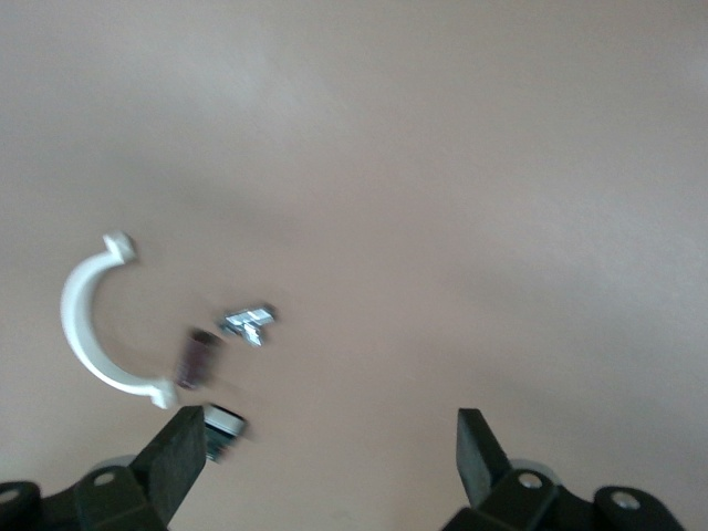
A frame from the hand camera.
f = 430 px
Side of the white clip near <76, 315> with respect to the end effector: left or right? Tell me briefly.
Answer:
To grasp the white clip near <76, 315>, the jaws have to slide left.
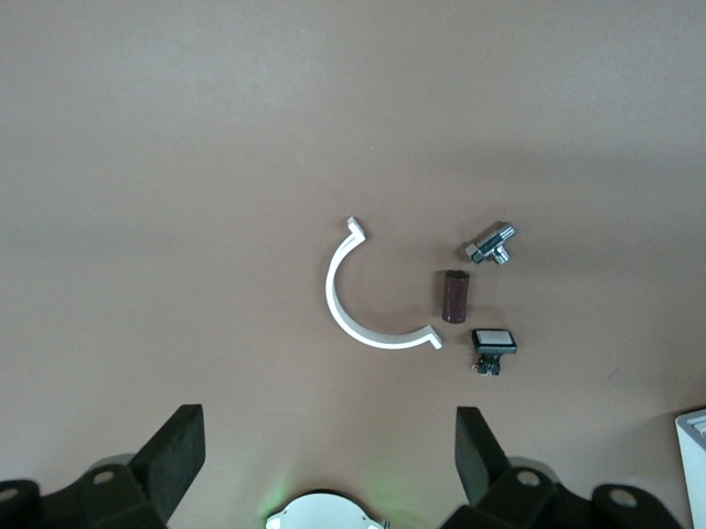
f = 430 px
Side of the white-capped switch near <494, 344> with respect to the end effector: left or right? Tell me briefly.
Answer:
To grasp the white-capped switch near <494, 344>, the jaws have to slide right.
